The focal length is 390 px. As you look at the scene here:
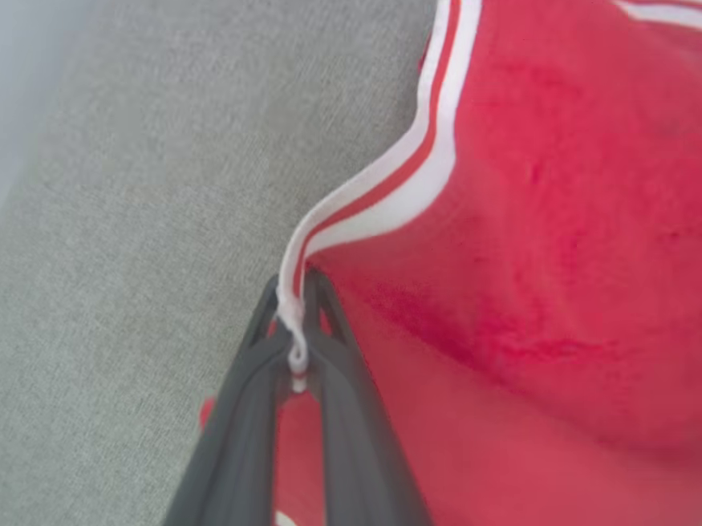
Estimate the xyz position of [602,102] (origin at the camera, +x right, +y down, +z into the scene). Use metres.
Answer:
(0.088, -0.057, 0.140)

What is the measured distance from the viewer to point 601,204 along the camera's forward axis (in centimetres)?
14.2

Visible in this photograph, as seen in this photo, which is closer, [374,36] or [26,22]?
[374,36]

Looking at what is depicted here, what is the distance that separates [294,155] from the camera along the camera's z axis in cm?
18.8

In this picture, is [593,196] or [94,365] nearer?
[593,196]

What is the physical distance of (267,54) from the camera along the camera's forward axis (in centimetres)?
19.3

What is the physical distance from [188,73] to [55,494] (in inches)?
9.77

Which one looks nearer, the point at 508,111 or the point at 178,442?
the point at 508,111

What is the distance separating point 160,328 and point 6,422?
0.13 metres

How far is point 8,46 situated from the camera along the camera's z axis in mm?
306

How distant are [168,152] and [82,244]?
0.07m

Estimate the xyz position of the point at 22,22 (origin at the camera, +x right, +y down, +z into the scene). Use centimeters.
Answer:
(-29.0, -21.4, 30.6)

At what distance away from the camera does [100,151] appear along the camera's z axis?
0.21m

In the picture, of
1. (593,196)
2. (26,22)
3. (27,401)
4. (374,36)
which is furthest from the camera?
(26,22)

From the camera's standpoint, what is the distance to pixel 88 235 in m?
0.21

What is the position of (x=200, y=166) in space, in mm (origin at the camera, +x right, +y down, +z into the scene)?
(-78, -50, 196)

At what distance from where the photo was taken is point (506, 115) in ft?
0.50

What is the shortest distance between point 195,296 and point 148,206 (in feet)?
0.18

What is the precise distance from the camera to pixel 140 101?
205mm

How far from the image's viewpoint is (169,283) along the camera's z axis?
19.6 centimetres

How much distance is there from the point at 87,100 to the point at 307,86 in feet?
0.45

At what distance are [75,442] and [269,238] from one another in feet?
0.53

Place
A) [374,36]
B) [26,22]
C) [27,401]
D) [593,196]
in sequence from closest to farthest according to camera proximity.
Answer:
[593,196] → [374,36] → [27,401] → [26,22]
